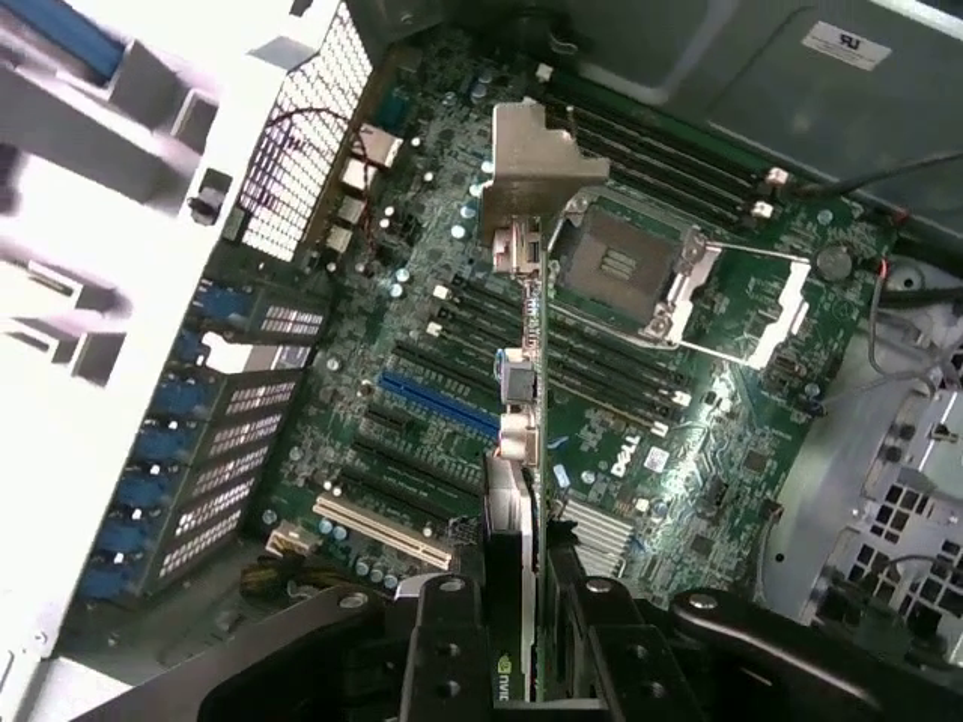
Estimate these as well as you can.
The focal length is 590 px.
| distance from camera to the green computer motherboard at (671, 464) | 34.8 centimetres |
